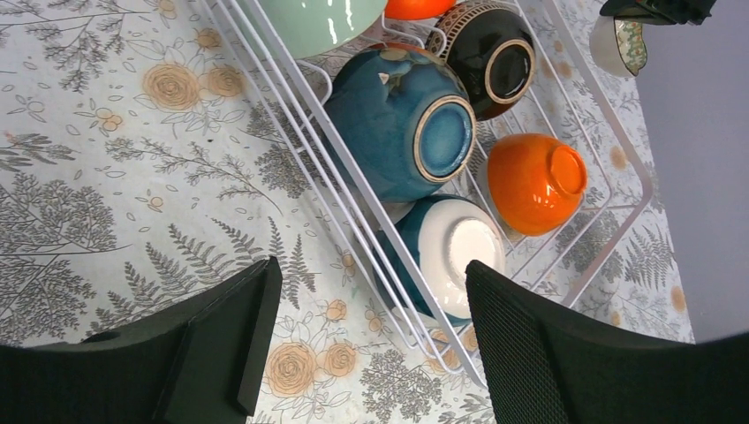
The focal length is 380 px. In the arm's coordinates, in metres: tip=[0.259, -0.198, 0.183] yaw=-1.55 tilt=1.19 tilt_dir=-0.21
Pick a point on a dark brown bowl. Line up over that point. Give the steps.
Dark brown bowl: at (490, 53)
Where the gripper would land: (265, 289)
Error right in the picture ≈ 0.148 m
Error up in the picture ≈ 0.195 m
Picture right, in the arm's axes = (cos(yaw), sin(yaw)) = (cos(-1.55), sin(-1.55)) = (0.021, -1.000)
Picture up, in the arm's axes = (-sin(yaw), cos(yaw)) = (1.000, 0.021)
Move = error right × picture right + error up × picture up = 0.148 × (0.021, -1.000) + 0.195 × (1.000, 0.021) = (0.198, -0.144) m
Goal = tip + move = (0.259, -0.198) + (0.198, -0.144) = (0.457, -0.342) m
Distance to move = √(0.198² + (-0.144)²) = 0.245 m
Lined up before the move (within 0.02 m)? 0.245 ≥ 0.02, so no
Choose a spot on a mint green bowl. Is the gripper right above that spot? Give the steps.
Mint green bowl: at (318, 24)
Where the gripper would land: (265, 289)
Error right in the picture ≈ -0.003 m
Error up in the picture ≈ 0.164 m
Picture right, in the arm's axes = (cos(yaw), sin(yaw)) = (cos(-1.55), sin(-1.55)) = (0.021, -1.000)
Picture up, in the arm's axes = (-sin(yaw), cos(yaw)) = (1.000, 0.021)
Move = error right × picture right + error up × picture up = -0.003 × (0.021, -1.000) + 0.164 × (1.000, 0.021) = (0.164, 0.006) m
Goal = tip + move = (0.259, -0.198) + (0.164, 0.006) = (0.423, -0.192) m
Distance to move = √(0.164² + 0.006²) = 0.164 m
Lined up (within 0.02 m)? 0.164 ≥ 0.02, so no
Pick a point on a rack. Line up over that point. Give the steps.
Rack: at (526, 264)
Where the gripper would land: (265, 289)
Error right in the picture ≈ 0.296 m
Error up in the picture ≈ 0.038 m
Picture right, in the arm's axes = (cos(yaw), sin(yaw)) = (cos(-1.55), sin(-1.55)) = (0.021, -1.000)
Picture up, in the arm's axes = (-sin(yaw), cos(yaw)) = (1.000, 0.021)
Move = error right × picture right + error up × picture up = 0.296 × (0.021, -1.000) + 0.038 × (1.000, 0.021) = (0.044, -0.295) m
Goal = tip + move = (0.259, -0.198) + (0.044, -0.295) = (0.303, -0.493) m
Distance to move = √(0.044² + (-0.295)²) = 0.298 m
Lined up before the move (within 0.02 m)? 0.298 ≥ 0.02, so no
